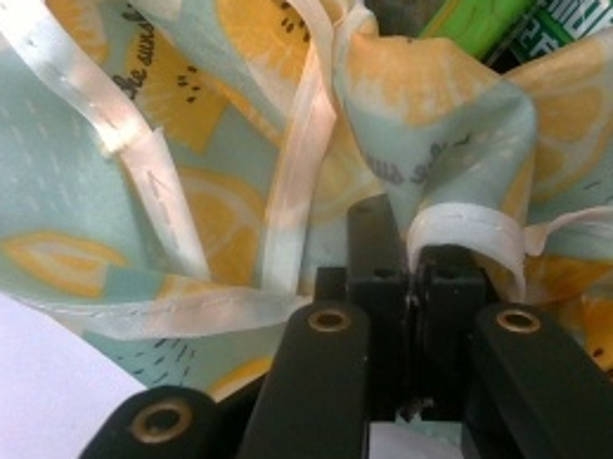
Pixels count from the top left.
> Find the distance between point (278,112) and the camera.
11.0 cm
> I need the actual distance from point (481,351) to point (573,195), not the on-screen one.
4.6 cm
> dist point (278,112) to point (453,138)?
4.2 cm
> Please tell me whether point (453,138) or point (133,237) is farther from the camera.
Point (133,237)
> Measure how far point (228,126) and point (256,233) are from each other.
2.8 cm
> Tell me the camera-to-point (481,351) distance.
6.8 cm
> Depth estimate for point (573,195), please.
9.6 cm
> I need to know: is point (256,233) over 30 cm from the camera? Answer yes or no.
No
